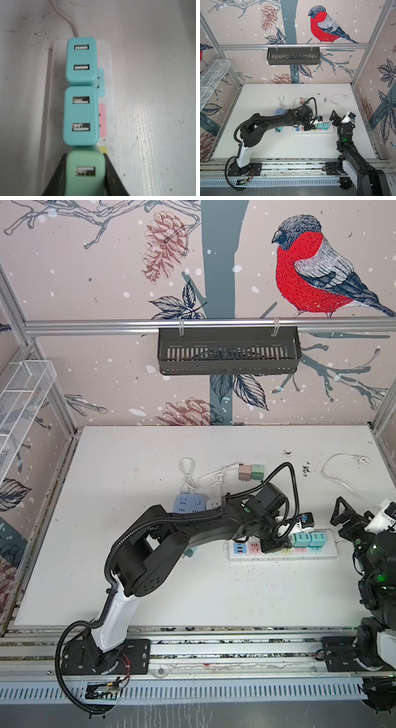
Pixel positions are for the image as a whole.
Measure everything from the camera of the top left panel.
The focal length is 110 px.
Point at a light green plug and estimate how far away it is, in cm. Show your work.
Pixel: (85, 171)
Opposite edges: (65, 170), (105, 170)
Apparent size = 105 - 65 = 40 px
Physical size ≈ 2.4 cm
Depth = focal length · physical size / apparent size = 110 · 2.4 / 40 = 6.6 cm
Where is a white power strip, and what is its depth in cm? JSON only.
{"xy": [107, 55], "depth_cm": 14.2}
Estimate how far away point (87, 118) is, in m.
0.075
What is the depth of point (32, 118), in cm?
15.0
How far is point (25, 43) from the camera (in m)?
0.178
